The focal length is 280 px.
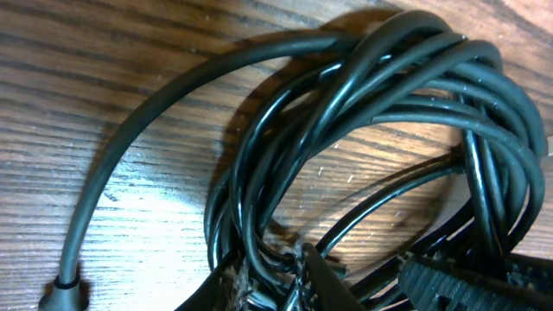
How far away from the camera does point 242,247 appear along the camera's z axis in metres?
0.09

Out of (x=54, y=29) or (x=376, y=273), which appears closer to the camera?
(x=54, y=29)

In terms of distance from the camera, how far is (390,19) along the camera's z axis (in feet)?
0.20

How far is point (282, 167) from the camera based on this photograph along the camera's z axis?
7.4cm

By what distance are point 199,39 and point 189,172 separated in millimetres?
37

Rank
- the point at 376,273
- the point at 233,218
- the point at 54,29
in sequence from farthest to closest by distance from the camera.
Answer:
the point at 376,273 > the point at 233,218 > the point at 54,29

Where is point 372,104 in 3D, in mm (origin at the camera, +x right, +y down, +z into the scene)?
(23, -13, 68)

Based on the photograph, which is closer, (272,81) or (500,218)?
(272,81)

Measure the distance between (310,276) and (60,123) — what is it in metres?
0.07

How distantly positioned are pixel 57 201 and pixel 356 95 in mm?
83

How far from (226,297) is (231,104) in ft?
0.15

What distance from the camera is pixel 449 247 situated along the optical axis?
4.72 inches

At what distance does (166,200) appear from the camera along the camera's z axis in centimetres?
8.4

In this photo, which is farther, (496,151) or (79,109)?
(496,151)

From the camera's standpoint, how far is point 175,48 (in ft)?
0.20

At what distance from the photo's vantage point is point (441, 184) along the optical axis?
0.11 metres

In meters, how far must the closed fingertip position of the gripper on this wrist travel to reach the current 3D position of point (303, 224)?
0.02

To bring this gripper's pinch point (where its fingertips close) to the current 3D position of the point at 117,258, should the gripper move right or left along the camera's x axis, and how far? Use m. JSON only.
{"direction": "left", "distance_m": 0.053}

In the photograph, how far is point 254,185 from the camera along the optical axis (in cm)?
7.7

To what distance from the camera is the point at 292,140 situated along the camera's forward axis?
0.07 metres

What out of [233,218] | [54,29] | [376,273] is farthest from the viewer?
[376,273]

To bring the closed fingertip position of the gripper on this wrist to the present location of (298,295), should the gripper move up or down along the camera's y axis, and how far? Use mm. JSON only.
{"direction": "down", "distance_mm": 19}

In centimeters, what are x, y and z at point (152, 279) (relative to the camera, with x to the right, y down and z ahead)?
(-4.7, 4.6, 10.4)

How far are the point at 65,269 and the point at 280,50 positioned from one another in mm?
94

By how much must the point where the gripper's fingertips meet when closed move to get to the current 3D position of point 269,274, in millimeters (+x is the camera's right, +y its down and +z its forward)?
(-2, 8, 3)

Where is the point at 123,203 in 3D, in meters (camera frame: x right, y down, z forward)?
(-0.045, 0.014, 0.081)

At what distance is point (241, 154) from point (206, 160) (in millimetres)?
11
